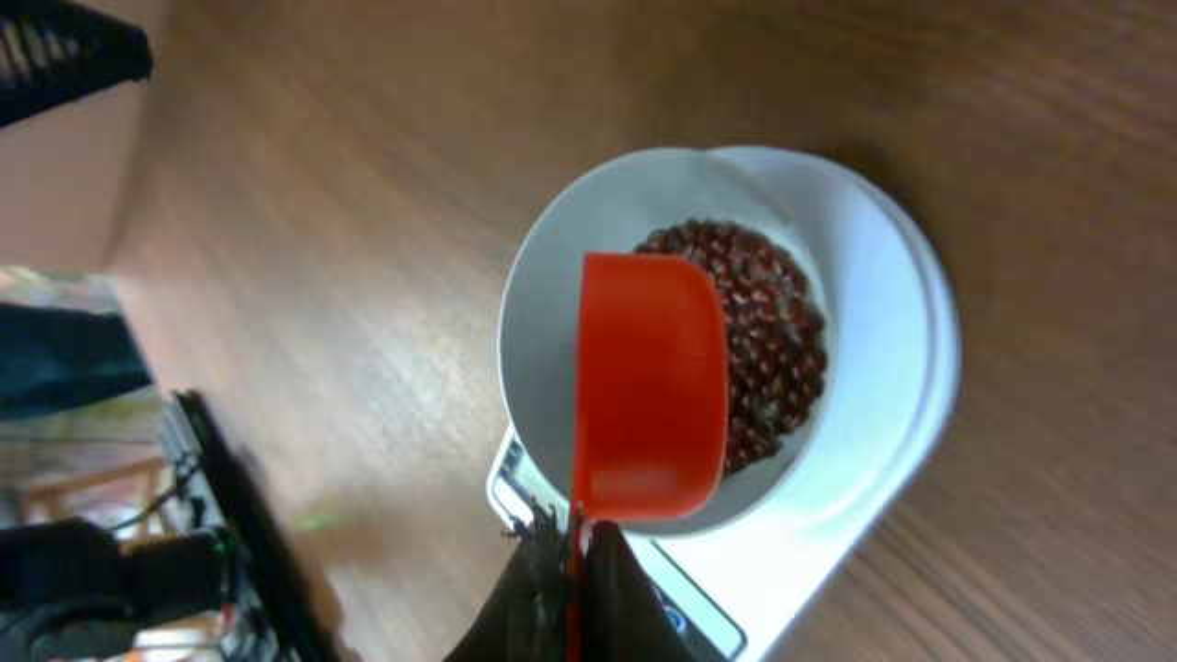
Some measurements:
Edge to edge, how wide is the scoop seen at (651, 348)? 2.7 centimeters
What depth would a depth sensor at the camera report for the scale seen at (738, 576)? 22.7 centimeters
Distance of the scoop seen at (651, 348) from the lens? 10.7 centimeters
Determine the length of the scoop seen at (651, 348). 5.1 centimeters
